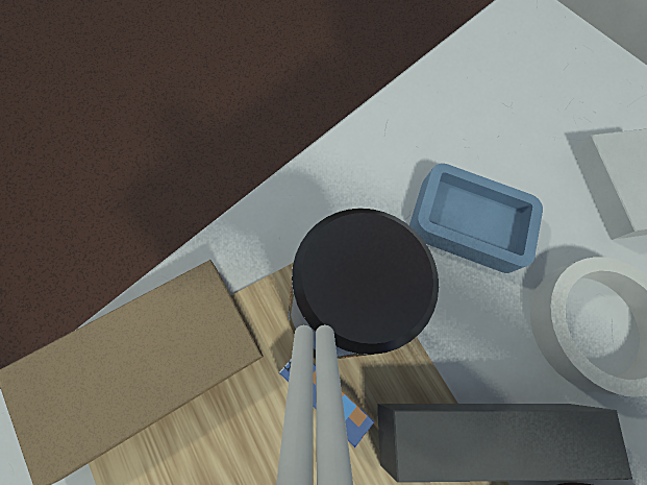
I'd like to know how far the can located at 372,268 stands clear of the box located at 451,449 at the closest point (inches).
1.4
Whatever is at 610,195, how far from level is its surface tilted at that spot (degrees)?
90
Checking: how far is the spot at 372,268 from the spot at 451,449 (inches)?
5.2
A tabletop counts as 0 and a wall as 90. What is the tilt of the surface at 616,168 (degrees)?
0
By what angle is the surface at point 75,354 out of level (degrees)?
0
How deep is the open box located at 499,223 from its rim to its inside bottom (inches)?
0.5
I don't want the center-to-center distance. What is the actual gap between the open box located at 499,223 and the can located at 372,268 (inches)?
2.2
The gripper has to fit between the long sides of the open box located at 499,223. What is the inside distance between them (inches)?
1.8
